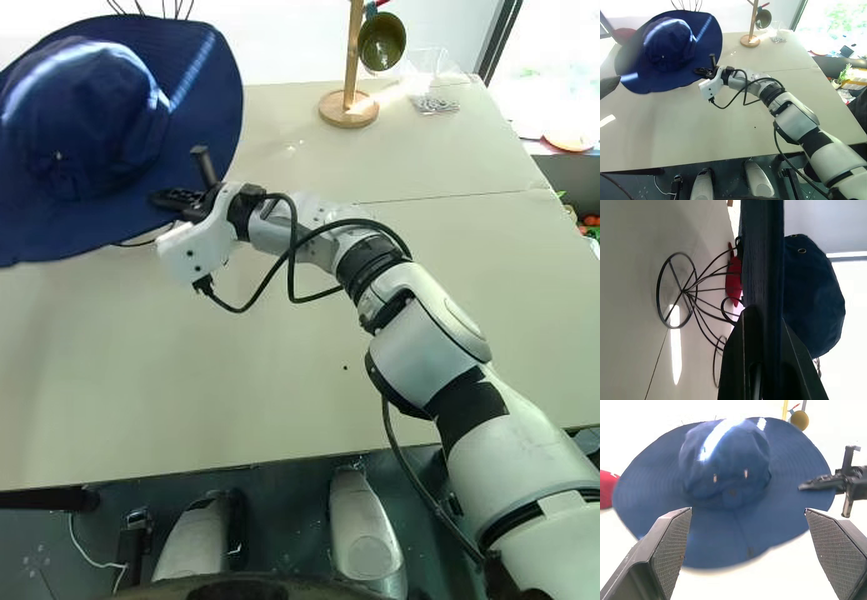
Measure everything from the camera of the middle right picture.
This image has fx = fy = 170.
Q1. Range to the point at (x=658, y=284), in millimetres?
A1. About 242 mm

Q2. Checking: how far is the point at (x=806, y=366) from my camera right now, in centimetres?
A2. About 6.0 cm

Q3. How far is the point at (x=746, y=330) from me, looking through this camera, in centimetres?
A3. About 7.1 cm

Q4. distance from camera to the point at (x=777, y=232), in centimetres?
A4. About 5.6 cm

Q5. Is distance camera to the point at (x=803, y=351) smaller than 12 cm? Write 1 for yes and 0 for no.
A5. 1

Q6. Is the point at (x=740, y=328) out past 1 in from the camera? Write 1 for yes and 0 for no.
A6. 1

